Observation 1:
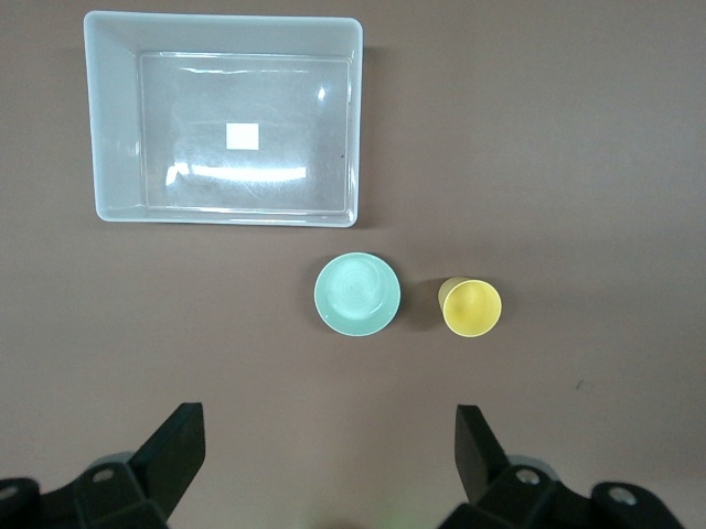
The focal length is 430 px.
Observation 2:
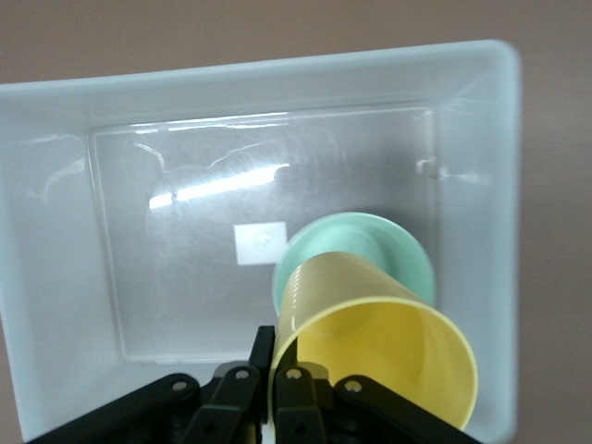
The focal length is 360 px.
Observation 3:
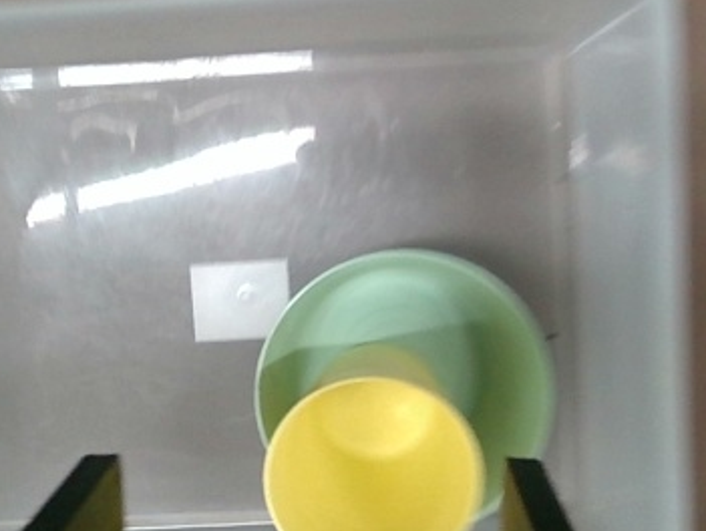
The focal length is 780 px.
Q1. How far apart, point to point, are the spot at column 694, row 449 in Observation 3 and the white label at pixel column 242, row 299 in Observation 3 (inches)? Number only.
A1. 8.9

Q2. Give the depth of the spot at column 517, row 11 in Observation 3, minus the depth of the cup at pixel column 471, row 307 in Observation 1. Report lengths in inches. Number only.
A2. -12.6

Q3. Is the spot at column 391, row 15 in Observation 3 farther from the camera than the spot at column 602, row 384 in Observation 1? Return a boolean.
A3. false

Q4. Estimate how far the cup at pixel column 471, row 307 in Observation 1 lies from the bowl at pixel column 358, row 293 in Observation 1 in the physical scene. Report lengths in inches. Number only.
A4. 6.6

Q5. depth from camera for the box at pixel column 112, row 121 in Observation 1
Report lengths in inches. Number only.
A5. 21.0

